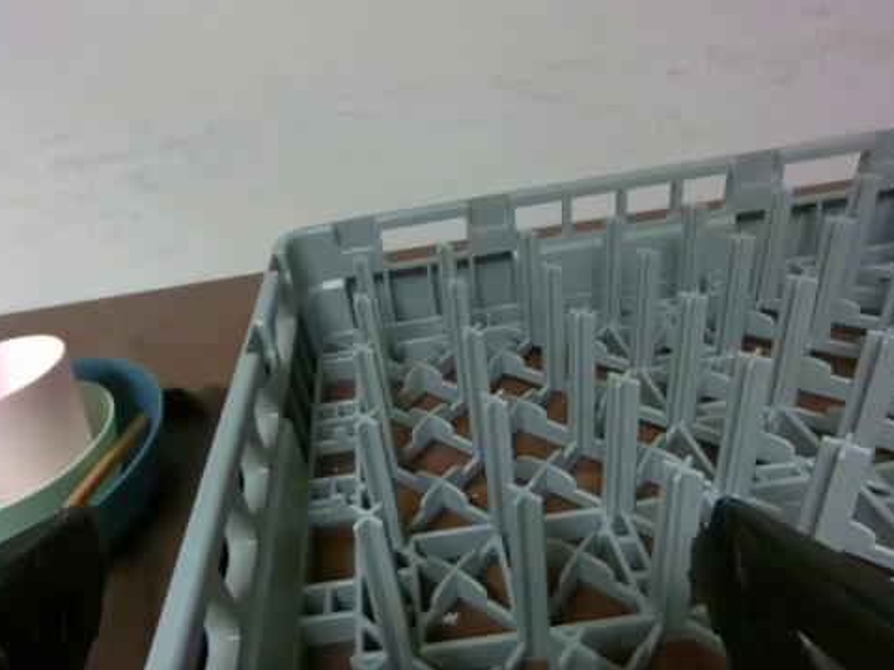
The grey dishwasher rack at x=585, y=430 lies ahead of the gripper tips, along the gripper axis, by 0.203 metres.
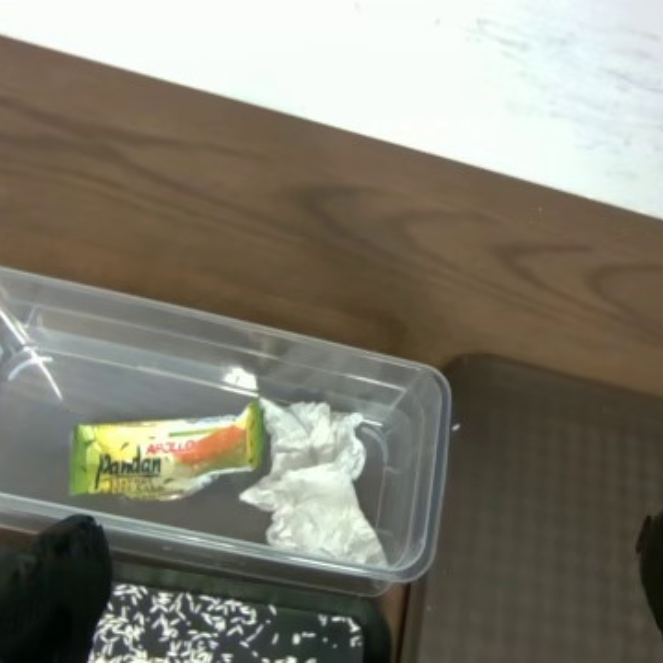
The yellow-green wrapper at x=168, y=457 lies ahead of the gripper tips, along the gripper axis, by 0.265 metres.
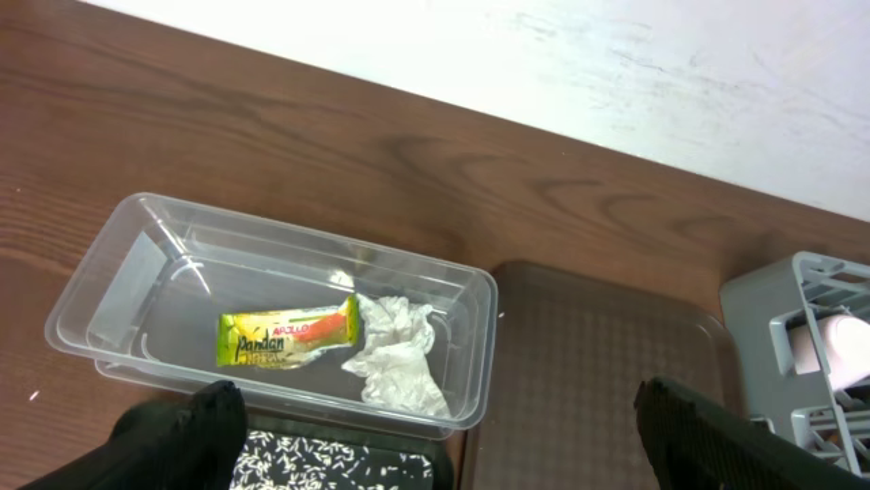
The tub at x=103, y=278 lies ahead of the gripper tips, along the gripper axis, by 0.227 metres.
